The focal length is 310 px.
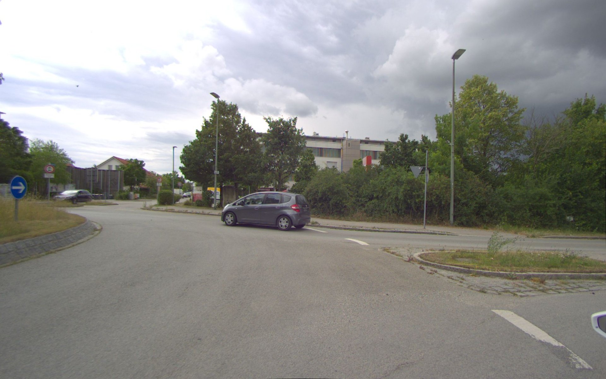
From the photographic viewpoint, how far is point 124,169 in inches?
2322

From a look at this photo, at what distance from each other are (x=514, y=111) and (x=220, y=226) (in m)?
15.5

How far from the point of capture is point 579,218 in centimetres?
1514

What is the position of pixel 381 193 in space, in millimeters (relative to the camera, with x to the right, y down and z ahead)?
(4163, 73, 16962)

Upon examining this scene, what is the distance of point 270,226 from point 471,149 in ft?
45.7

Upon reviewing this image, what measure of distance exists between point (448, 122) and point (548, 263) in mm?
13465

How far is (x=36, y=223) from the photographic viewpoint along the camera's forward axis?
6847 millimetres

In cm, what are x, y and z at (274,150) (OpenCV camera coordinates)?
(-250, -328, 2541)

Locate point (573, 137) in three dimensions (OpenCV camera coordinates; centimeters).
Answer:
(1582, -308, 1830)

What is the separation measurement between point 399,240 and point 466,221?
8.36 meters

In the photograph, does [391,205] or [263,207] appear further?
[391,205]

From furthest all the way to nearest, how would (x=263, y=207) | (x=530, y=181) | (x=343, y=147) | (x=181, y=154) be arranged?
(x=343, y=147)
(x=181, y=154)
(x=530, y=181)
(x=263, y=207)

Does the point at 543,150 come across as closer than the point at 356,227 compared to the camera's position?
No

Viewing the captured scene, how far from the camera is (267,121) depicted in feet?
77.4

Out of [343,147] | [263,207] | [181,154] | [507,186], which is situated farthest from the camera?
[343,147]

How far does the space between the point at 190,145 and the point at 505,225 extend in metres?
22.0

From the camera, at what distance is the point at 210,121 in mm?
26691

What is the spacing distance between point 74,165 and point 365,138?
58728 mm

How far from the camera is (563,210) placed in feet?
50.1

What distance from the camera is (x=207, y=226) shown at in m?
10.7

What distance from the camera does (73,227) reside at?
25.9 ft

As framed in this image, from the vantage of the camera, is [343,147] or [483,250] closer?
[483,250]

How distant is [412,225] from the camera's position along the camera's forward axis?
13.3 metres
